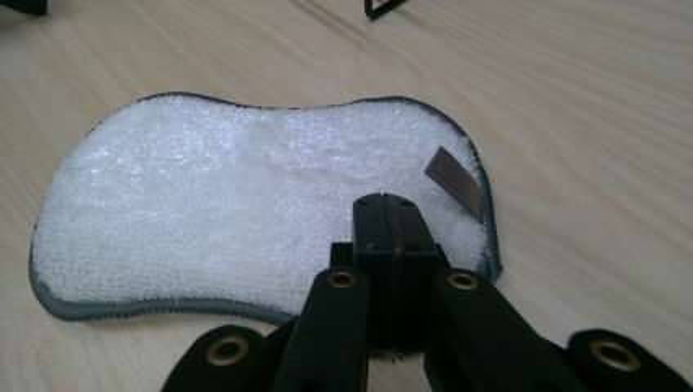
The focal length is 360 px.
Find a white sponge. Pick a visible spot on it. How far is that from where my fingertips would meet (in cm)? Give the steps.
Where the fingertips would meet: at (374, 216), depth ≈ 11.2 cm
White sponge: at (205, 190), depth ≈ 12.7 cm
Ahead = object depth - fingertip depth = 12.7 - 11.2 = 1.5 cm
Right of the fingertips ≈ -5.9 cm
Down from the fingertips ≈ -0.9 cm
Straight-line distance = √(ahead² + right² + down²) = √(1.5² + (-5.9)² + (-0.9)²) = 6.2 cm
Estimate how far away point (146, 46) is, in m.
0.198
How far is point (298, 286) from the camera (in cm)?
9.9
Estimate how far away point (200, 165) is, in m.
0.137
